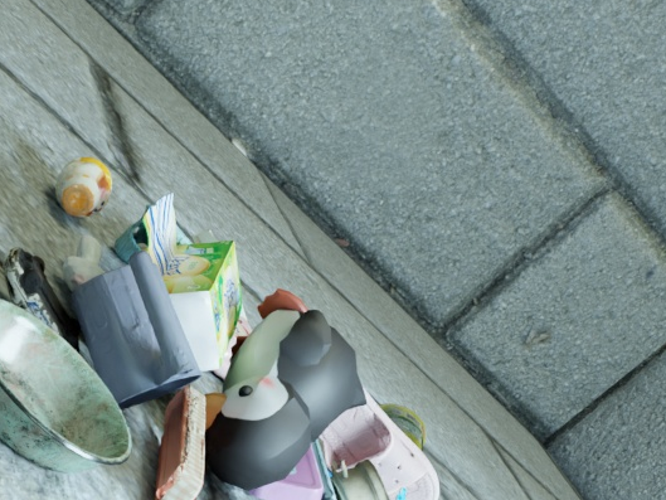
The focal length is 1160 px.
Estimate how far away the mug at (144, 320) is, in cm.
94.9
